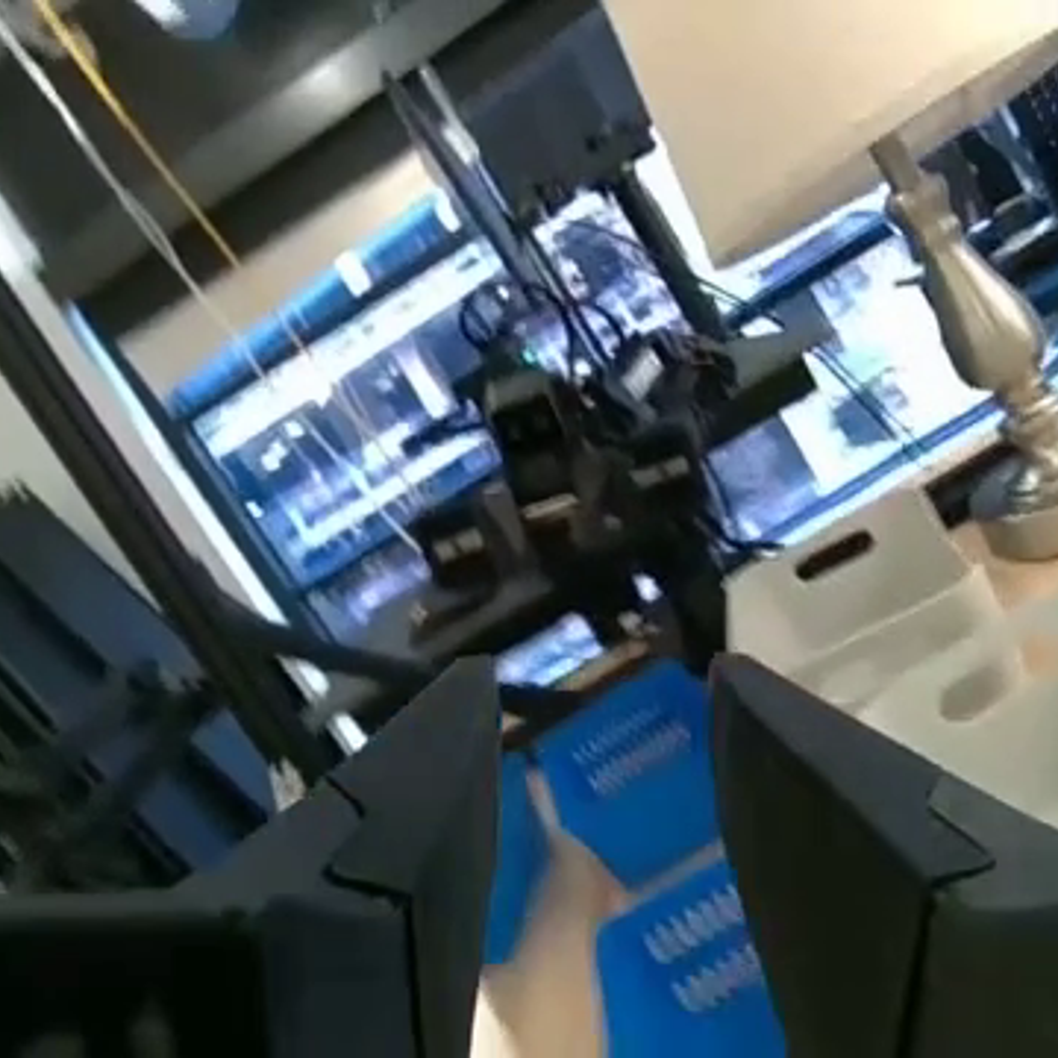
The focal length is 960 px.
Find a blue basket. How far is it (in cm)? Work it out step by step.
Pixel: (630, 827)
Opposite edges: (600, 699), (692, 853)
Size in the image = √((692 − 600)² + (853 − 699)²) = 179 px
Real size ≈ 10.8 cm
Distance from the camera = focal length × real size / size in the image = 960 × 10.8 / 179 = 57.9 cm
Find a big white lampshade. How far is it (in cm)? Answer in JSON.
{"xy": [780, 77], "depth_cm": 53.6}
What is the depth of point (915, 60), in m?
0.50
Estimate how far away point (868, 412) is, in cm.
327.0
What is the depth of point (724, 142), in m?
0.57
